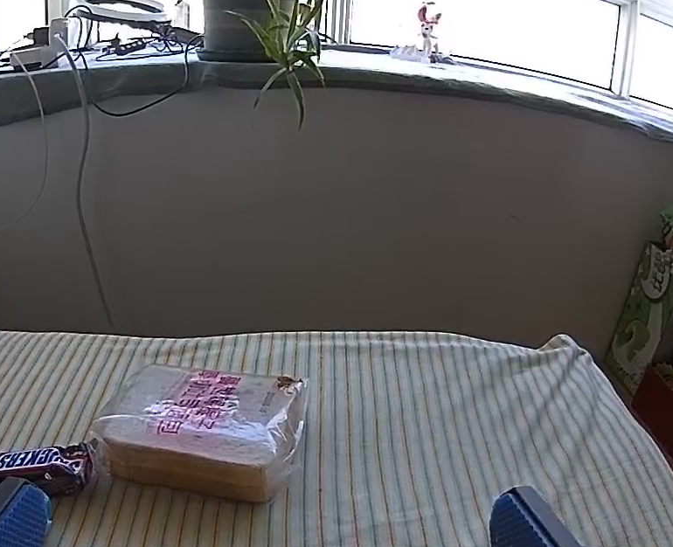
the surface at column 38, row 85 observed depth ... 0.613 meters
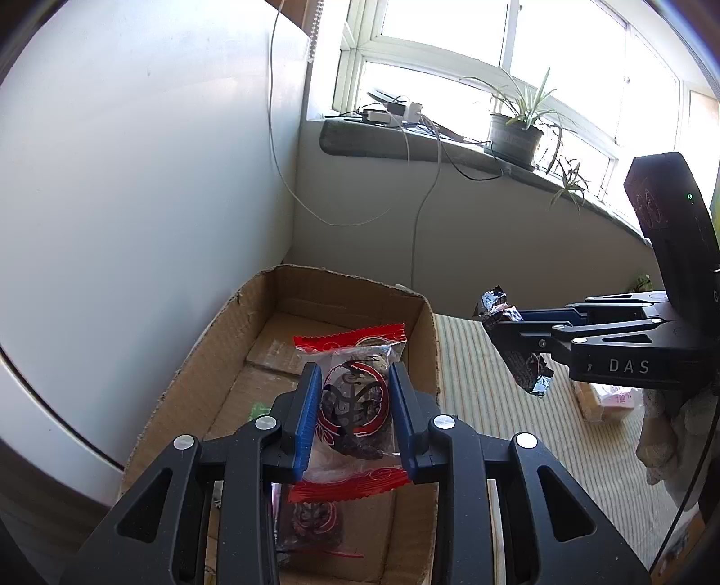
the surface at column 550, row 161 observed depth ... 0.434 meters
